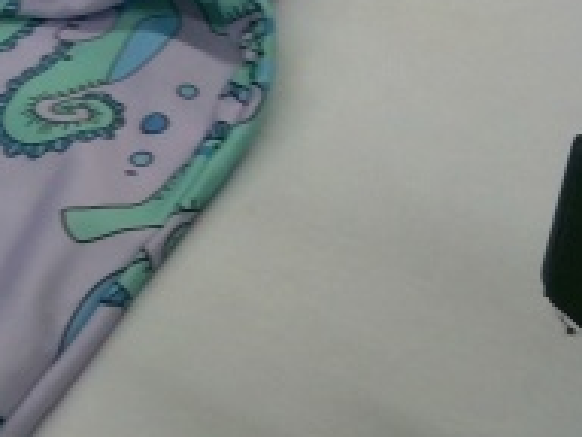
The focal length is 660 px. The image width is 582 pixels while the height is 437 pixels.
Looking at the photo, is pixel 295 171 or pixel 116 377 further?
pixel 295 171

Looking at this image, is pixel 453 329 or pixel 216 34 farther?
pixel 216 34

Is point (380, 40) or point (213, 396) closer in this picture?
point (213, 396)

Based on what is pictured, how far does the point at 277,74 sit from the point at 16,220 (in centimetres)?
9.1

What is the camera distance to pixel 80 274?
0.144 m

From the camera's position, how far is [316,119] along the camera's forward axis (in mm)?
189

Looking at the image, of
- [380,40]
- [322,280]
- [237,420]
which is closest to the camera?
[237,420]

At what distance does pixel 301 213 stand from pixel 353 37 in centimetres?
7.6

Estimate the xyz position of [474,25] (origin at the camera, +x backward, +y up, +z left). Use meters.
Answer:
(-0.217, 0.061, -0.057)

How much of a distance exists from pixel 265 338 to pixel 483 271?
0.051 metres

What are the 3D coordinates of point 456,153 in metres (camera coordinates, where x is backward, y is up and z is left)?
(-0.180, 0.017, -0.042)

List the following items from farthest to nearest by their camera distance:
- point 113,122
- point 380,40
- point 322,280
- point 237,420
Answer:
point 380,40 → point 113,122 → point 322,280 → point 237,420

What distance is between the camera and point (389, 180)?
174 millimetres

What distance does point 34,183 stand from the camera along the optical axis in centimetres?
16.5

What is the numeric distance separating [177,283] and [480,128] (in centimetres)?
9.2

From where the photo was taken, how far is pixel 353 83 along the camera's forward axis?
0.199 meters

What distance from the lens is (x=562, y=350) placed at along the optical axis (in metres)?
0.144

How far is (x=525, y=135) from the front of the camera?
185mm

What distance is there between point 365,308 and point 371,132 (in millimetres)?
56

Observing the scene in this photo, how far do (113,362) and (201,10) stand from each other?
0.119m

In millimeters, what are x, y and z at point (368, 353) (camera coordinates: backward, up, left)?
(-142, -27, -15)

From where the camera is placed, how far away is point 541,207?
168mm

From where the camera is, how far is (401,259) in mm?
158
